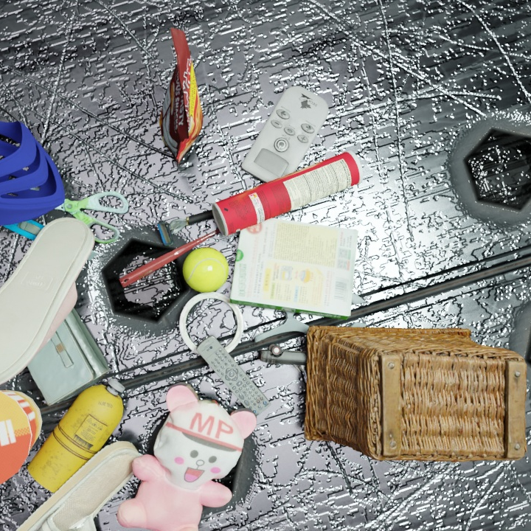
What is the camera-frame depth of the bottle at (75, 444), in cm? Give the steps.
Opposite edges: (112, 386), (41, 485)
True size across the line of sight: about 16.9 cm
Size in the image = sqrt((112 - 41)^2 + (485 - 386)^2) = 122 px
Focal length: about 680 px
Distance from the camera = focal length * true size / size in the image = 680 * 16.9 / 122 = 94.2 cm
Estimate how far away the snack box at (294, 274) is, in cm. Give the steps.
Opposite edges: (235, 258), (354, 275)
True size across the line of sight: about 17.1 cm
Size in the image = sqrt((354 - 235)^2 + (275 - 258)^2) = 120 px
Distance from the camera = focal length * true size / size in the image = 680 * 17.1 / 120 = 96.9 cm
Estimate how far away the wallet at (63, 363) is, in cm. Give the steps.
Opposite edges: (32, 377), (95, 340)
True size across the line of sight: about 10.5 cm
Size in the image = sqrt((95 - 32)^2 + (377 - 340)^2) = 73 px
Distance from the camera = focal length * true size / size in the image = 680 * 10.5 / 73 = 97.8 cm
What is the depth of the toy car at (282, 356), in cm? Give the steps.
Opposite edges: (258, 353), (306, 355)
True size across the line of sight: about 6.9 cm
Size in the image = sqrt((306 - 258)^2 + (355 - 353)^2) = 48 px
Distance from the camera = focal length * true size / size in the image = 680 * 6.9 / 48 = 97.8 cm
